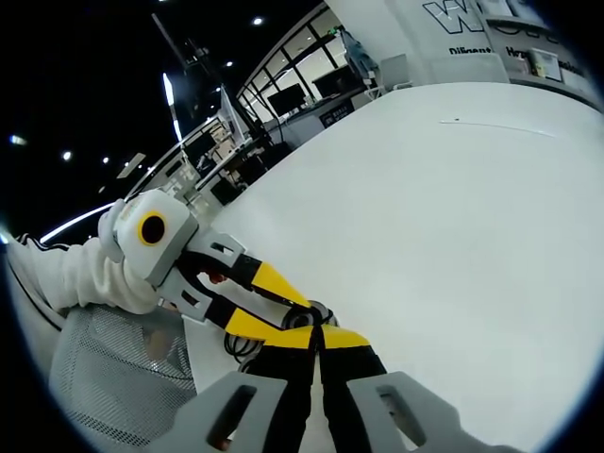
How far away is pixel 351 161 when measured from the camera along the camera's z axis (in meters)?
0.342

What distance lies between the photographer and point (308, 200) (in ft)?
1.028

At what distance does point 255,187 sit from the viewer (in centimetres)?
55.0

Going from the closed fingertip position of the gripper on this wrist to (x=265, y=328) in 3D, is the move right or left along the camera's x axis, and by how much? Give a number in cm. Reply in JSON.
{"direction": "left", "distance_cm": 3.8}

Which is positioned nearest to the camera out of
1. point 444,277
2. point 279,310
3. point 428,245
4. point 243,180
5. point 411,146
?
point 444,277

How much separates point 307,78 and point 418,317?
461.8cm

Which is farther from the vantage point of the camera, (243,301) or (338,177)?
(338,177)

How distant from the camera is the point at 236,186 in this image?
391.4 centimetres

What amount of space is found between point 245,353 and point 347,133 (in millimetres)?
543

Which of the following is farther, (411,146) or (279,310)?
(411,146)

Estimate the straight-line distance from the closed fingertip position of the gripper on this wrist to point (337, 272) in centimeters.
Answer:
6.3

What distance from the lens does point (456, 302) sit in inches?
4.02

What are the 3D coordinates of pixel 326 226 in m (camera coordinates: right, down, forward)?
(0.017, -0.006, 0.238)

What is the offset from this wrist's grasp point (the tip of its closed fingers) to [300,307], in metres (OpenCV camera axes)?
(-0.012, -0.006, 0.014)

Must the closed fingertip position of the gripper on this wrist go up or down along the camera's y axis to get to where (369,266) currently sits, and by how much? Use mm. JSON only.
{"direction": "up", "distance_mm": 32}

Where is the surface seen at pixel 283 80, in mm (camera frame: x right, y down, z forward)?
(-675, -3632, 3766)

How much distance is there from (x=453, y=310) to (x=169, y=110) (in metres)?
4.883

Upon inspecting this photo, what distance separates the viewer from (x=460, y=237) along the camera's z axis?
133mm

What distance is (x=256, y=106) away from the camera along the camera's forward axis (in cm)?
454.7

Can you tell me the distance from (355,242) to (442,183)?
123 millimetres

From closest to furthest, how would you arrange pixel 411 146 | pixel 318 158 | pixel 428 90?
pixel 411 146 < pixel 318 158 < pixel 428 90

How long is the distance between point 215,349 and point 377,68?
8.489 feet

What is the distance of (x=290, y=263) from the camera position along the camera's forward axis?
222 millimetres

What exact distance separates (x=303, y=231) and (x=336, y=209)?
5.1cm

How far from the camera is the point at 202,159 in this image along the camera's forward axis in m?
3.360

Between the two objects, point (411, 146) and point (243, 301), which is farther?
point (411, 146)

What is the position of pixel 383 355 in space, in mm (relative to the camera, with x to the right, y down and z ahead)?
(47, 80, 106)
